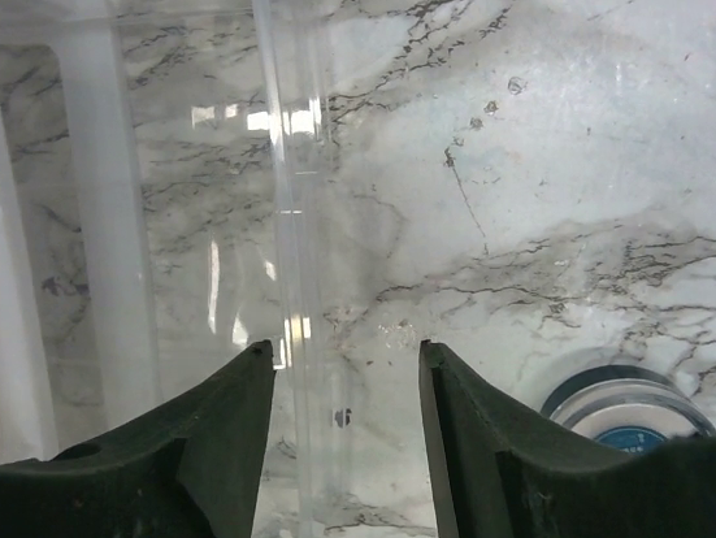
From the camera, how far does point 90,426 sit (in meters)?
0.258

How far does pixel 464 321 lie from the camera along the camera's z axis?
0.208m

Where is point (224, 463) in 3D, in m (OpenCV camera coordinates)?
(-0.024, 0.035, 0.091)

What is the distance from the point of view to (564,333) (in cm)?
20.1

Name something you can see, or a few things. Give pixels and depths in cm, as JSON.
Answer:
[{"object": "marble table", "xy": [573, 169], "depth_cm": 18.8}, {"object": "glossy round blue-centred compact", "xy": [632, 416], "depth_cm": 17.9}]

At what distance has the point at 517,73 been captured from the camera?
185 mm

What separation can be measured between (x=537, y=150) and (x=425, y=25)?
61mm

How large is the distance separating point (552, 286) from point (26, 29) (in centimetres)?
24.2

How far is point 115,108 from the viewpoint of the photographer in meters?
0.218

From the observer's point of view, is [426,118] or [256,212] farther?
[256,212]

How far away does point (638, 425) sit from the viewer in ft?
0.587

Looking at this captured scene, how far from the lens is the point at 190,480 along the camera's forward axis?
0.074 m

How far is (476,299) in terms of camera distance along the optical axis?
0.674ft

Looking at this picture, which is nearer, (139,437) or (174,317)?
(139,437)

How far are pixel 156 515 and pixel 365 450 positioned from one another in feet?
0.584

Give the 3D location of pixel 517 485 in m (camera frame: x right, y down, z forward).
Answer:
(0.016, 0.022, 0.050)

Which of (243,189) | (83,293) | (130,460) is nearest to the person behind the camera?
(130,460)

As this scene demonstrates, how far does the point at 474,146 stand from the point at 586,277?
2.62 inches
